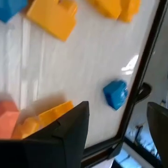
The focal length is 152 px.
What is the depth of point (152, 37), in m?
0.41
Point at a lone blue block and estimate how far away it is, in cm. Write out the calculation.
Location: (114, 94)
Opposite edges: (112, 80), (121, 106)
Apparent size = sqrt((121 - 112)**2 + (106 - 80)**2) = 28 px
True size ~ 7.2 cm
Depth = focal length * true size / apparent size = 152 * 7.2 / 28 = 39.1 cm
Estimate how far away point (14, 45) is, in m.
0.21
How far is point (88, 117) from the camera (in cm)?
9.7
